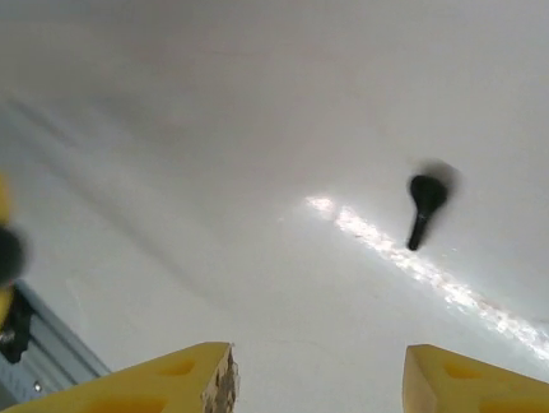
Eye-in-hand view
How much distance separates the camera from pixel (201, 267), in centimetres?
28.7 centimetres.

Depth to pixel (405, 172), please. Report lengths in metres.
0.199 metres.

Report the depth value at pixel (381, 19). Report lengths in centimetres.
18.9 centimetres.

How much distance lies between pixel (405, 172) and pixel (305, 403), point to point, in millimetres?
140 millimetres.

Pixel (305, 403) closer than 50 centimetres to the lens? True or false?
True.

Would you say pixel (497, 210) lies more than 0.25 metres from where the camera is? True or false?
False.

